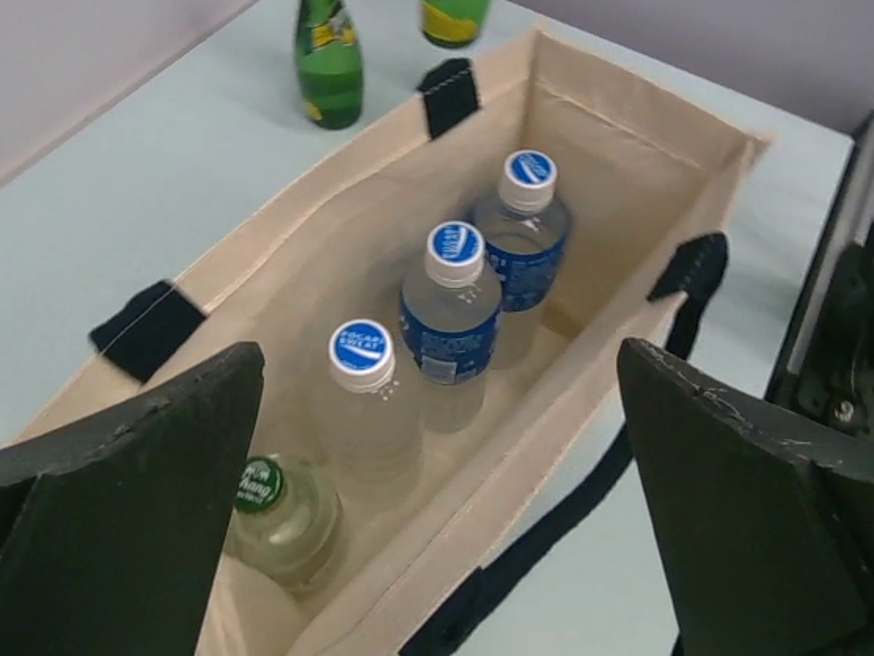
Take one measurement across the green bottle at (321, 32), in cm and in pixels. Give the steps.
True size ≈ 5.4 cm
Edges: (296, 32), (354, 32)
Size in the image = 354 - 296 = 58 px
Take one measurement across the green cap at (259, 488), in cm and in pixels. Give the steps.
True size ≈ 2.5 cm
Edges: (254, 513), (267, 458)
Size in the image = √((267 - 254)² + (513 - 458)²) = 57 px
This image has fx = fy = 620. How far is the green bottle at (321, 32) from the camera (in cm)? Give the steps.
Depth = focal length × true size / size in the image = 620 × 5.4 / 58 = 57.7 cm
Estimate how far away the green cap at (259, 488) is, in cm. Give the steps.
Depth = focal length × true size / size in the image = 620 × 2.5 / 57 = 27.2 cm
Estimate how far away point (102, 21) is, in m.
0.624
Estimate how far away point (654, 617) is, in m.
0.416
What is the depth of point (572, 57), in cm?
34.4
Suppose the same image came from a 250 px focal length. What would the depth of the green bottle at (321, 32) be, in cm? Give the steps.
Depth = focal length × true size / size in the image = 250 × 5.4 / 58 = 23.3 cm
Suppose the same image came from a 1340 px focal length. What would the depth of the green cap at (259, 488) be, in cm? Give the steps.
Depth = focal length × true size / size in the image = 1340 × 2.5 / 57 = 58.8 cm
